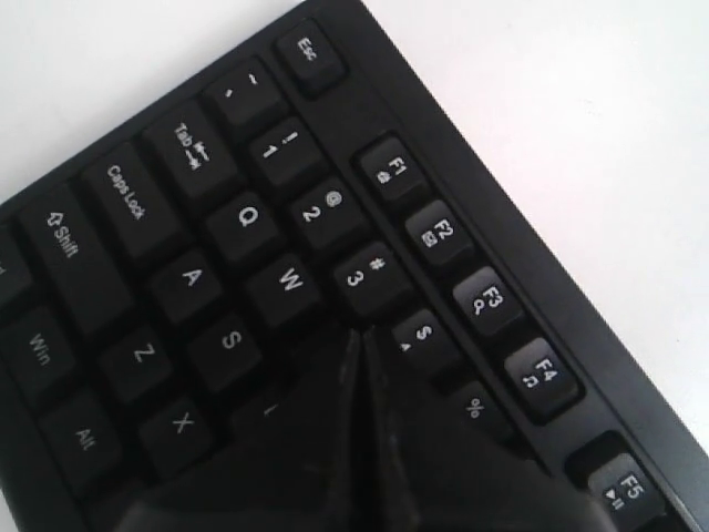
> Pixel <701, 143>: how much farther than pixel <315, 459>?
0.086 m
